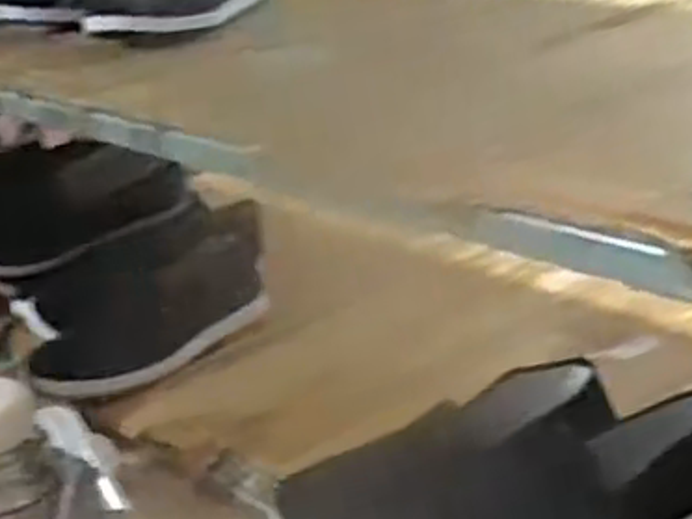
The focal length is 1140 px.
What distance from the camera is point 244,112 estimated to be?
1128mm

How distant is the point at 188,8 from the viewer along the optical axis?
3.675 ft

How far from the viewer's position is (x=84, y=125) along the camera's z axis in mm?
854

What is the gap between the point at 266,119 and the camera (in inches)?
44.64

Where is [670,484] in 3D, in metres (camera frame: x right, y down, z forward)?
(0.218, 0.152, 0.746)

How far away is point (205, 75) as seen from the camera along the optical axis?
3.652 feet

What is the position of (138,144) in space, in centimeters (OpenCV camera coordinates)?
(-14.7, -7.9, 82.7)

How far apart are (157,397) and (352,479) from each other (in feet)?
0.990

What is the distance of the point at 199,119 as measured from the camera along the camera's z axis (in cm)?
110.3

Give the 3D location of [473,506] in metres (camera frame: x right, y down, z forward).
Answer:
(0.087, 0.170, 0.762)

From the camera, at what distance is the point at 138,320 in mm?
1290

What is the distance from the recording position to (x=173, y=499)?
908 millimetres

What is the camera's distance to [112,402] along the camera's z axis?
101.1 cm
